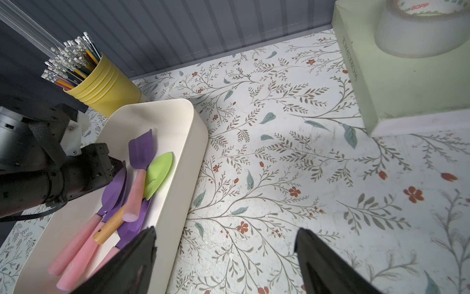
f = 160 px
- Without touching the camera, which way should the green blade at (159,168) be moved sideways so that it's centred horizontally in the frame?
- Right.
- Tell me: which way should the gripper move sideways to avoid the purple shovel at (129,229), left or right?
- Right.
- On screen, must the purple shovel at (129,229) move down or up to reach the green blade at (159,168)?
- Up.
